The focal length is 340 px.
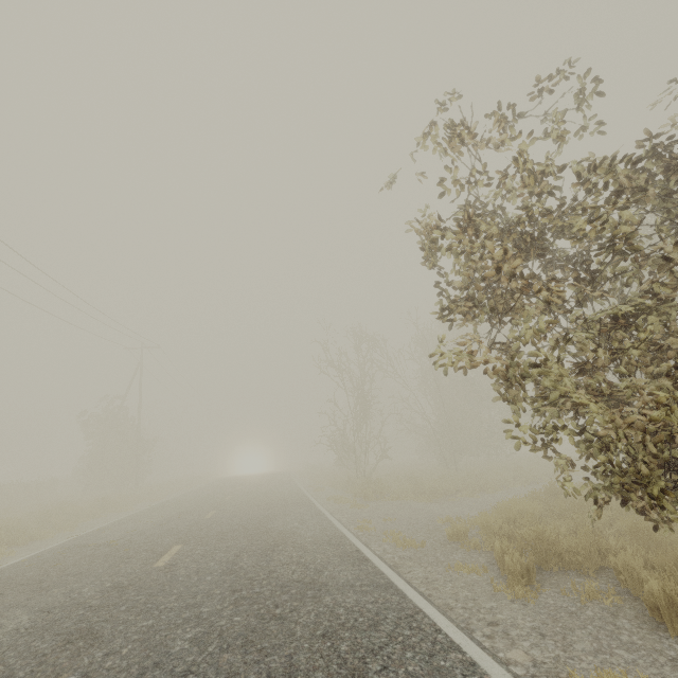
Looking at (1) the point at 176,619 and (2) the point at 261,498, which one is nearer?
(1) the point at 176,619

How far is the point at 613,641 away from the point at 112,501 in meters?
21.0

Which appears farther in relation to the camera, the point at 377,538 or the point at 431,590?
the point at 377,538

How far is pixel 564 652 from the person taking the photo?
318 centimetres

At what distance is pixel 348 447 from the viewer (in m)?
18.4

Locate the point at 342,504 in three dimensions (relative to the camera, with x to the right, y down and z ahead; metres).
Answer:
(0.14, 6.33, 12.95)

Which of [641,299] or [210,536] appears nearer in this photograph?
[641,299]

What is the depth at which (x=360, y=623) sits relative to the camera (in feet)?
11.6

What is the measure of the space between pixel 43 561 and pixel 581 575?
9.90 metres

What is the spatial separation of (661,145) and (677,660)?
4.84 m

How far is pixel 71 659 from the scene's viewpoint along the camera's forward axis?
3141 mm

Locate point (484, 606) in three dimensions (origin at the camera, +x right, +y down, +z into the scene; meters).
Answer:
(1.79, 3.29, 4.17)

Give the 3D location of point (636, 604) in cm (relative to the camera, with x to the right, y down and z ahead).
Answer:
(346, 309, 395)

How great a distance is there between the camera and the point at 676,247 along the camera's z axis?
106 inches

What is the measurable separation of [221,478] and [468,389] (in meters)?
26.9

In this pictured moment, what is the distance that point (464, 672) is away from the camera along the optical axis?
273 cm

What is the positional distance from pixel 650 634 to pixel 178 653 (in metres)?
4.58

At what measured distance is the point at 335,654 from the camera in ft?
9.90

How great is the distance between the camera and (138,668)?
115 inches

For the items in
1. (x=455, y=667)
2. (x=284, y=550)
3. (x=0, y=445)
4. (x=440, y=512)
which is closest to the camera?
(x=455, y=667)

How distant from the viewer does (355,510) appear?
11594mm

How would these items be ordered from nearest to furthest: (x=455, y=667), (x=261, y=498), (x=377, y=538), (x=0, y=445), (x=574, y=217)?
(x=455, y=667)
(x=574, y=217)
(x=377, y=538)
(x=261, y=498)
(x=0, y=445)
